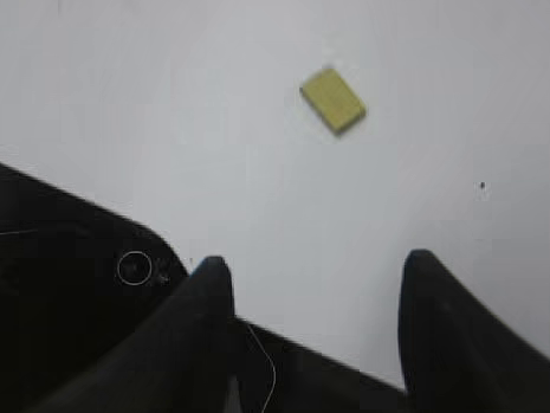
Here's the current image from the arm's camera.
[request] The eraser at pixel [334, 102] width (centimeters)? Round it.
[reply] 2
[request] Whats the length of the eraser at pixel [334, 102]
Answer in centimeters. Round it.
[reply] 3
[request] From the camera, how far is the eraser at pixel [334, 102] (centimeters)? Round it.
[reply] 30
